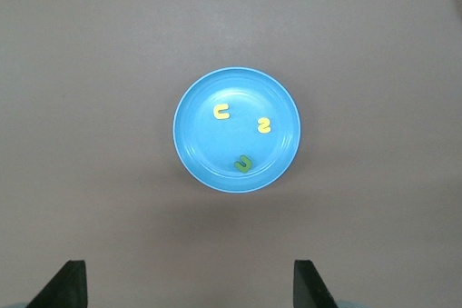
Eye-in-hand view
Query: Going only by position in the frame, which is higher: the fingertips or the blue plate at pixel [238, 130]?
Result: In the frame, the blue plate at pixel [238, 130] appears higher than the fingertips.
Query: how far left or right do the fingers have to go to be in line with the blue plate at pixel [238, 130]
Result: Just about 49 millimeters right.
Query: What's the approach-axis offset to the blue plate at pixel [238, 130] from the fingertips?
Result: 407 millimeters forward.
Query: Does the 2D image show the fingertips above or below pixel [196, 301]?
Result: The fingertips appear above pixel [196, 301] in the 2D image.
